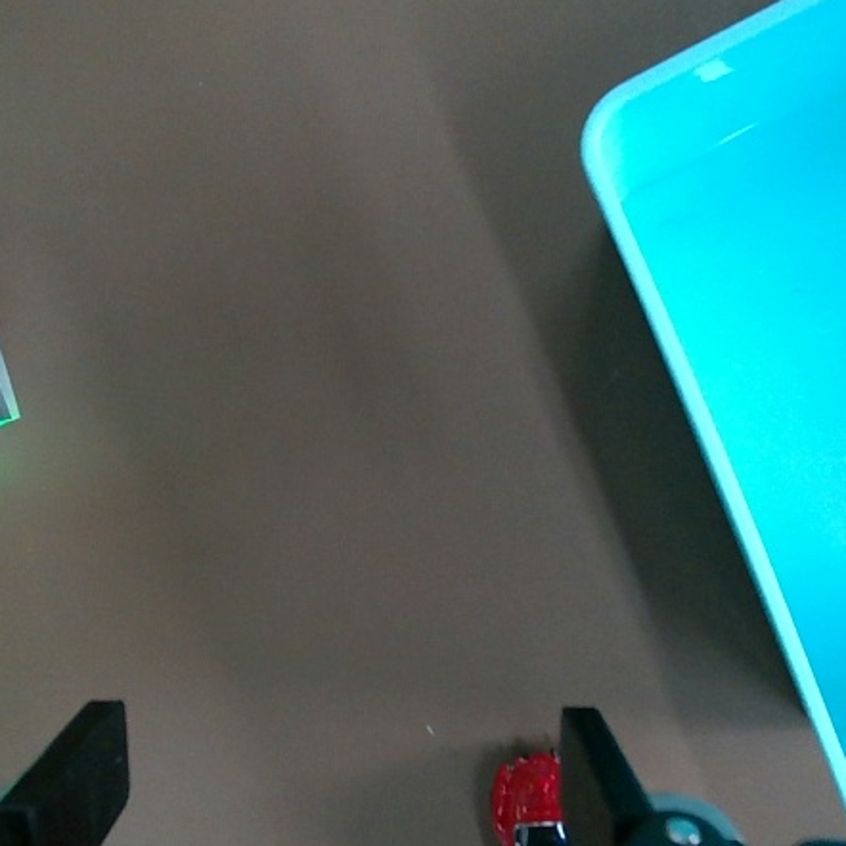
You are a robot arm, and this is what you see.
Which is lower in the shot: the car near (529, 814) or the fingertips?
The car near (529, 814) is lower in the shot.
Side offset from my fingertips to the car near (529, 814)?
My estimate is 0.064 meters to the right.
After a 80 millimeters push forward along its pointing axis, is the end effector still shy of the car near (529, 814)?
Yep
